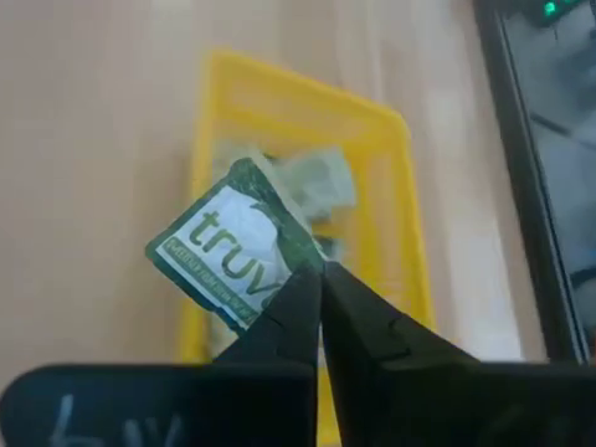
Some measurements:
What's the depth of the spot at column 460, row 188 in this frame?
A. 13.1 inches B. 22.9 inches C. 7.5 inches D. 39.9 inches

A. 13.1 inches

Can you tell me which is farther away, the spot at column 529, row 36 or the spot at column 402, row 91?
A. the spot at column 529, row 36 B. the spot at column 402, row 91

A. the spot at column 529, row 36

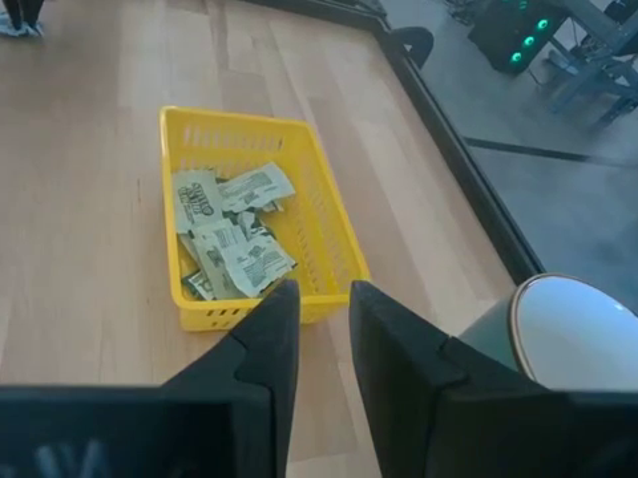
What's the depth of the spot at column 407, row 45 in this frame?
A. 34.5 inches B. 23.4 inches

B. 23.4 inches

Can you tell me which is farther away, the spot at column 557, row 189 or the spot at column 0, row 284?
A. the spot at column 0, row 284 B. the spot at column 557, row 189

B. the spot at column 557, row 189

